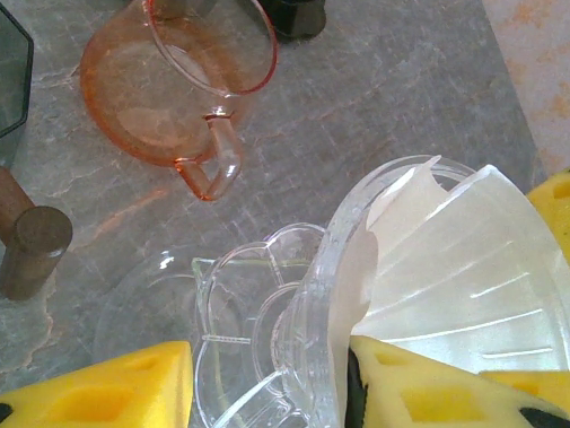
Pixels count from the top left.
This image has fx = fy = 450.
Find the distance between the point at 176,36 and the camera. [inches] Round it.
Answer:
12 in
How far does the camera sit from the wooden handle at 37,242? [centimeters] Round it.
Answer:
15 cm
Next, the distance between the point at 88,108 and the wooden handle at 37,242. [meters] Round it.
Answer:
0.14 m
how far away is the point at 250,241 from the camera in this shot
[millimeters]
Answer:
307 mm
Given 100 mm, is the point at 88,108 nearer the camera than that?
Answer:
nope
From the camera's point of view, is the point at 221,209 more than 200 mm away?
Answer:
yep
